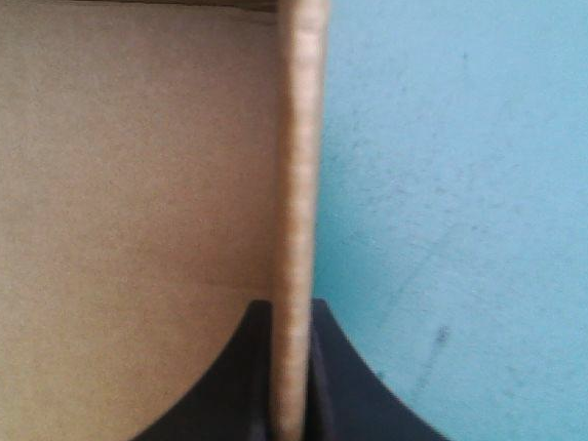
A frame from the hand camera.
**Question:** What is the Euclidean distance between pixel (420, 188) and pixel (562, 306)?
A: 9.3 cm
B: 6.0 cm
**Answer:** A: 9.3 cm

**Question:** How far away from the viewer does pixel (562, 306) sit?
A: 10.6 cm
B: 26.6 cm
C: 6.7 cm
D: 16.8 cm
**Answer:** B: 26.6 cm

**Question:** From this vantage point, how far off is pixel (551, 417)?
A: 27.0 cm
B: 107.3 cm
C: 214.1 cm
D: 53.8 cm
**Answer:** A: 27.0 cm

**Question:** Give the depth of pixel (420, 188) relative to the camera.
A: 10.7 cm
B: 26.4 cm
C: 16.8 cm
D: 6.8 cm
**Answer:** B: 26.4 cm

